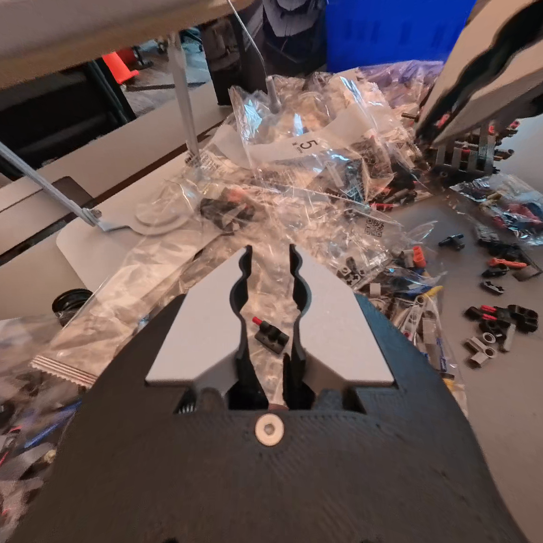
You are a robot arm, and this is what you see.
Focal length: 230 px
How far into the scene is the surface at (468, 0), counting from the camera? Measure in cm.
~28.1 centimetres
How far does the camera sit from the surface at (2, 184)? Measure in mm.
~1677 millimetres
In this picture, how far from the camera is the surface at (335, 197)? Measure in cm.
~22.6 centimetres
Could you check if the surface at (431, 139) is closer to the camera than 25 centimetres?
yes
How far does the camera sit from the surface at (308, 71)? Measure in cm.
~45.9 centimetres
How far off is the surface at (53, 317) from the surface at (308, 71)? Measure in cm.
~57.6 centimetres
